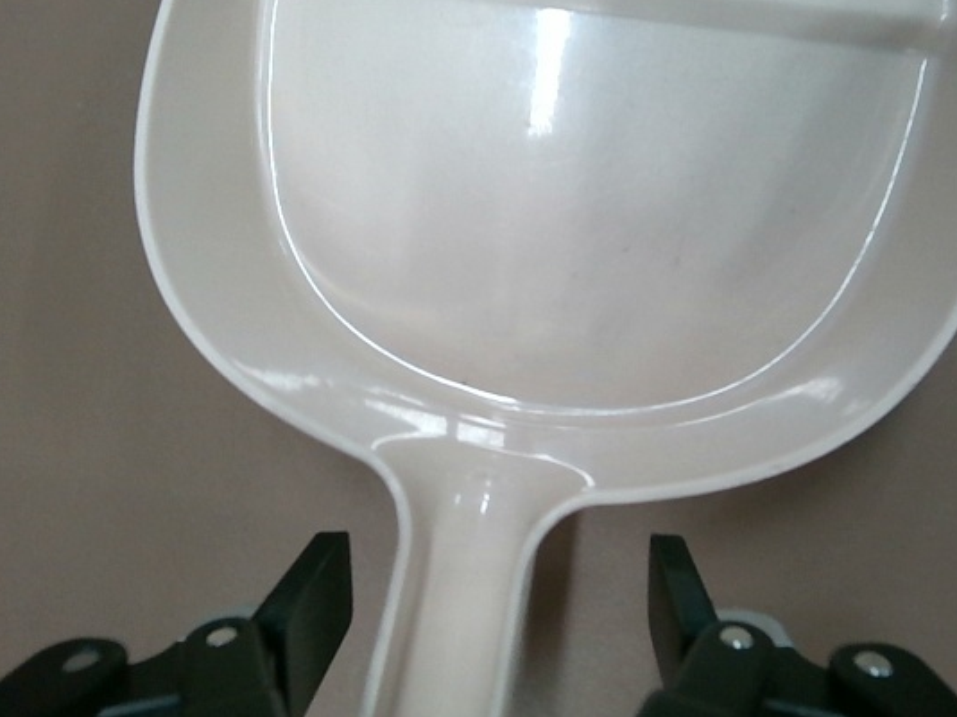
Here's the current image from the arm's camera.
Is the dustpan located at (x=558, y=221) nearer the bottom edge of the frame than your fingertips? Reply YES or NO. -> NO.
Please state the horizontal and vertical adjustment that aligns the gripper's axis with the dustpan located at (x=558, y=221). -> It's 0.015m to the right and 0.089m up in the gripper's frame.
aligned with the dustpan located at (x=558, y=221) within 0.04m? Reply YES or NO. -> NO
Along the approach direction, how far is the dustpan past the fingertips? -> 0.043m from the fingertips.
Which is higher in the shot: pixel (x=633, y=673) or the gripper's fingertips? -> The gripper's fingertips are higher in the shot.
